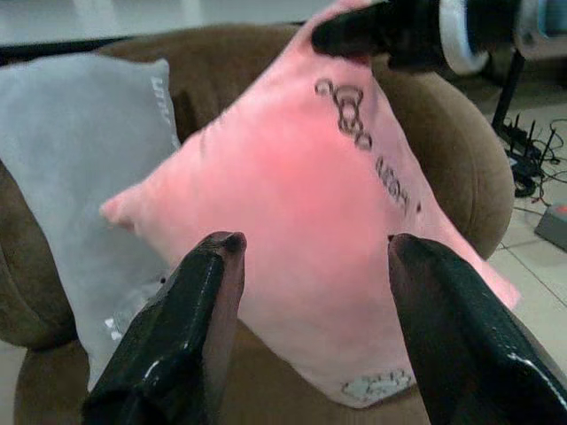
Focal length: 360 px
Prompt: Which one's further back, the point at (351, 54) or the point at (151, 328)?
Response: Probably the point at (351, 54).

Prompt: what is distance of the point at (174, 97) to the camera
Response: 635 millimetres or so.

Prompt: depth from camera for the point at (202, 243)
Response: About 87 millimetres.

